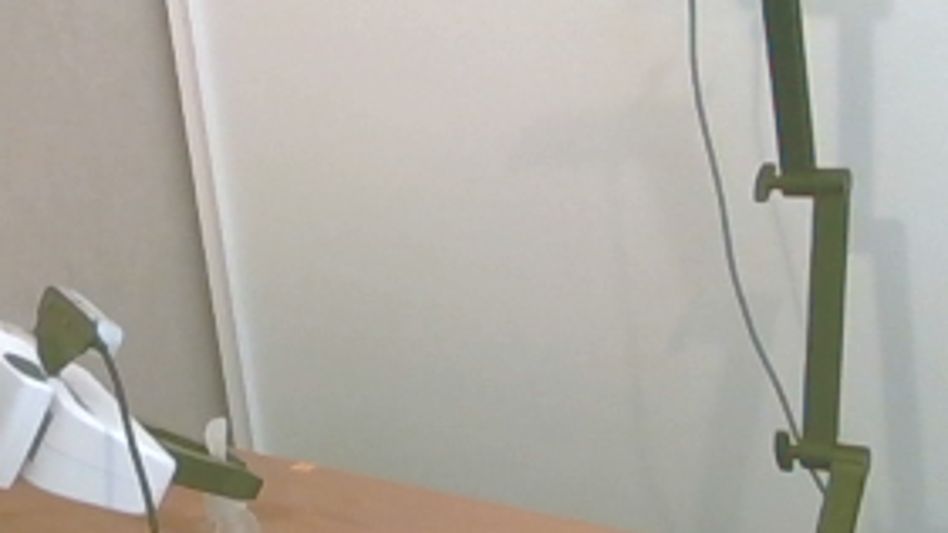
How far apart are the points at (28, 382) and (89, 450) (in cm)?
5.0
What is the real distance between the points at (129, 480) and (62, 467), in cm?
3.8
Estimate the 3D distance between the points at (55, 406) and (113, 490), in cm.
5.6
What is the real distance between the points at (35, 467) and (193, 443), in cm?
15.7
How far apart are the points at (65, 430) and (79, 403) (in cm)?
7.4
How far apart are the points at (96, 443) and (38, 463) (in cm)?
3.4
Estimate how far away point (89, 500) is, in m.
0.740
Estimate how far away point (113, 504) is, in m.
0.745
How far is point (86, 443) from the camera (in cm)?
73.5
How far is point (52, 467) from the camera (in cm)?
73.4
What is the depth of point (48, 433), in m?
0.737
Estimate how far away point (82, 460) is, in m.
0.735
